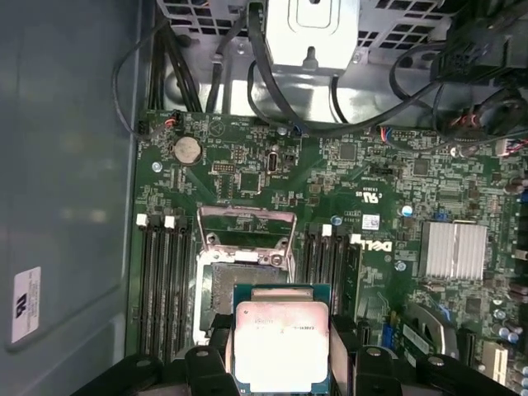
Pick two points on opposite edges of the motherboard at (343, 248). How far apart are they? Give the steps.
Real size: about 30.9 cm
Opposite edges: (132, 232), (522, 263)
Size in pixels = sqrt((522 - 132)^2 + (263 - 232)^2) = 391 px
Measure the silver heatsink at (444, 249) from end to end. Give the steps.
Real size: about 4.6 cm
Opposite edges: (422, 248), (484, 253)
Size in pixels = sqrt((484 - 422)^2 + (253 - 248)^2) = 62 px
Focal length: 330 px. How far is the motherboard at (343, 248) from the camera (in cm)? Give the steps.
Distance = focal length * real size / size in pixels = 330 * 30.9 / 391 = 26.1 cm
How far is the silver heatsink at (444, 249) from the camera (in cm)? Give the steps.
Distance = focal length * real size / size in pixels = 330 * 4.6 / 62 = 24.5 cm
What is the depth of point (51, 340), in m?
0.166
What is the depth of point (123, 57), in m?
0.220
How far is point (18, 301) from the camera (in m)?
0.140
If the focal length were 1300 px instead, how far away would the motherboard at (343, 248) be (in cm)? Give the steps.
Distance = focal length * real size / size in pixels = 1300 * 30.9 / 391 = 102.7 cm
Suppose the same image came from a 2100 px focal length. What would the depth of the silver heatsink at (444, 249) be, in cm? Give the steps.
Distance = focal length * real size / size in pixels = 2100 * 4.6 / 62 = 155.8 cm
